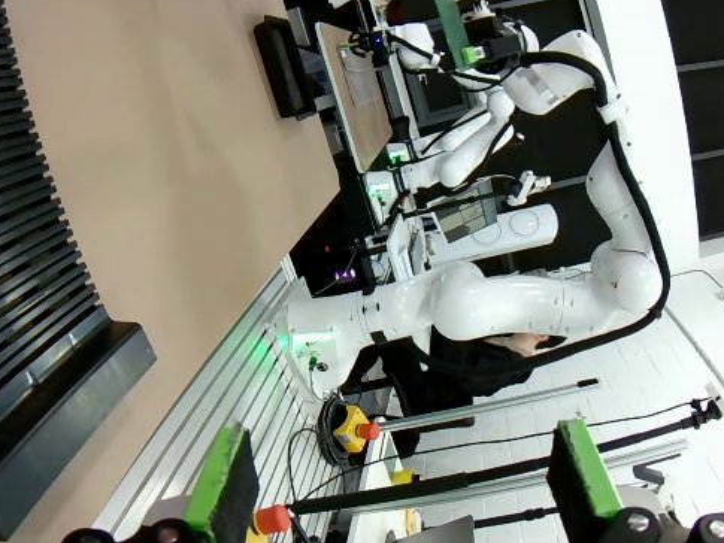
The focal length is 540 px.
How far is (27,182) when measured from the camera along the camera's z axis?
0.29 metres

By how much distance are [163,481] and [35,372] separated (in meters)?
0.38

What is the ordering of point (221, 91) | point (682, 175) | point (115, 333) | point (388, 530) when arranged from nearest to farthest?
point (115, 333)
point (221, 91)
point (388, 530)
point (682, 175)

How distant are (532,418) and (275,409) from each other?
10.425 feet

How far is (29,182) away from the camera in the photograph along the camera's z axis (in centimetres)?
29.4

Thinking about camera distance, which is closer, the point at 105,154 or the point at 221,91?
the point at 105,154

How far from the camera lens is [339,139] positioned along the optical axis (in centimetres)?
209.2

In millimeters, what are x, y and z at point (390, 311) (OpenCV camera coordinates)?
(53, 74, 1013)

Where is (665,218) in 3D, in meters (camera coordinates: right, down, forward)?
(2.913, -0.531, 4.633)

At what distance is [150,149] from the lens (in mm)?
477

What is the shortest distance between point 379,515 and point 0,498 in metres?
1.09

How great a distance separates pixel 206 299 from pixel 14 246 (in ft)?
0.86

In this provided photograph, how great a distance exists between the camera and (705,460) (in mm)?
2606

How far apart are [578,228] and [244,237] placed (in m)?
5.04

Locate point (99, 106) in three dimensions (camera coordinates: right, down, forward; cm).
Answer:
(-22.5, -14.0, 40.9)

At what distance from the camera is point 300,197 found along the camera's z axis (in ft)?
2.91

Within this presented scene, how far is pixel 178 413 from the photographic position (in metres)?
0.66

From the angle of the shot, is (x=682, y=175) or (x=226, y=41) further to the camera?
(x=682, y=175)

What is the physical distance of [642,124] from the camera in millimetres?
4348

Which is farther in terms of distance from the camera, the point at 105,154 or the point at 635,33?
the point at 635,33

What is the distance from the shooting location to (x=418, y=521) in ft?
4.91

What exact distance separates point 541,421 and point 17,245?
12.375ft

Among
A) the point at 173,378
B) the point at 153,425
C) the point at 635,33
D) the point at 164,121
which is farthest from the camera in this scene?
the point at 635,33
